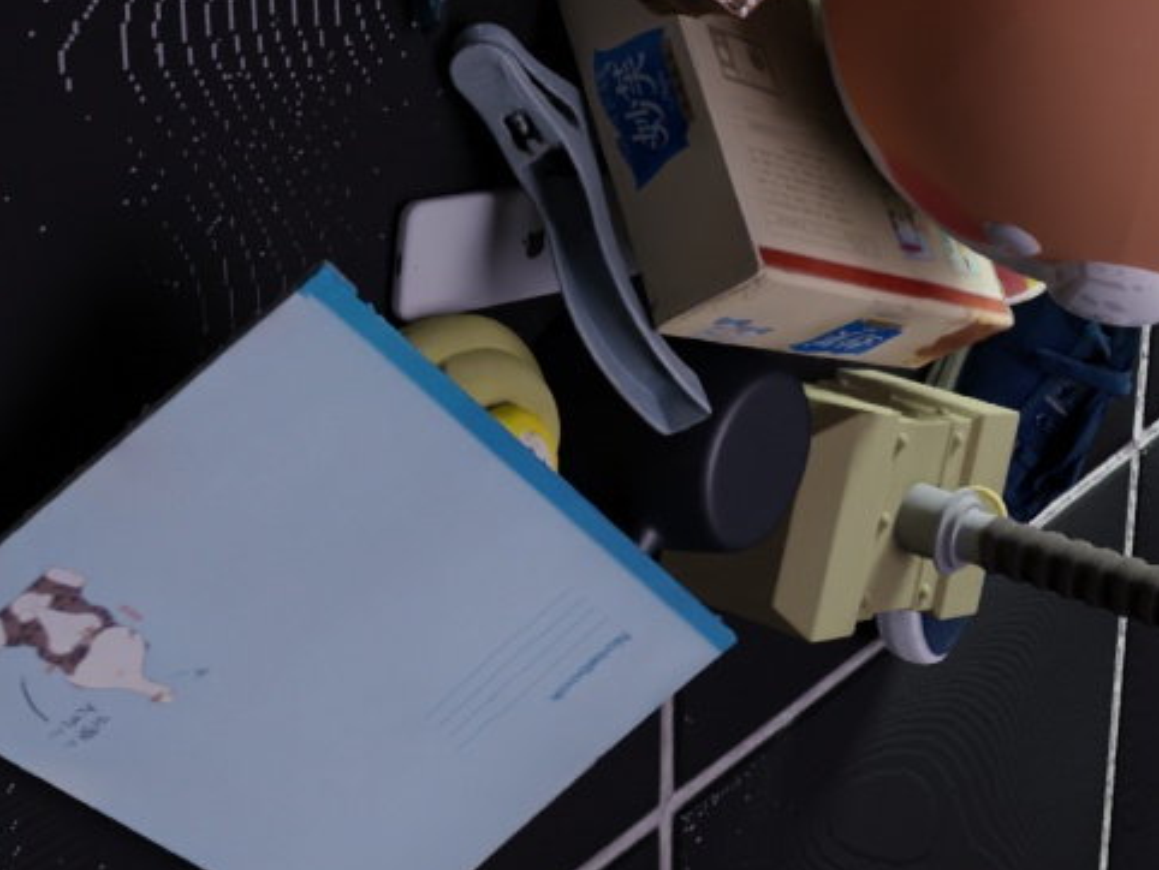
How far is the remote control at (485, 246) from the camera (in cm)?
85.6
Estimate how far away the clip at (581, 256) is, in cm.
85.8
